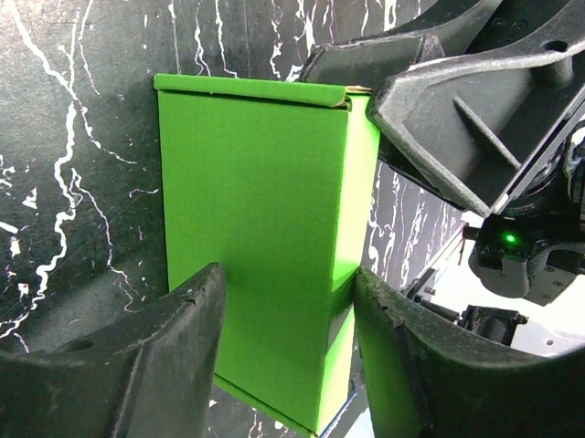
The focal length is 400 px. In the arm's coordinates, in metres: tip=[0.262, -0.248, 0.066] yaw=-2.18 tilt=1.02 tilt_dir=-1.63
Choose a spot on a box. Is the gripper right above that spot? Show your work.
Box: pixel (269, 141)
Spot straight below the gripper: (188, 232)
Offset right in the image ~ -0.008 m (as if seen from straight overhead; perspective puts the point's pixel right of the landing spot)
Offset up in the image ~ 0.049 m
Image right, in the arm's axes = (cos(yaw), sin(yaw)) = (cos(-2.18), sin(-2.18)) = (-0.572, -0.820)
Image up, in the arm's axes = (-sin(yaw), cos(yaw)) = (0.820, -0.572)
Move = offset right * image right + offset up * image up = -0.008 * (-0.572, -0.820) + 0.049 * (0.820, -0.572) = (0.045, -0.021) m
New position = tip + move = (0.262, -0.248) + (0.045, -0.021) = (0.307, -0.269) m
Distance to move = sqrt(0.045**2 + (-0.021)**2) = 0.050 m
Lined up (within 0.02 m)? 0.050 >= 0.02, so no
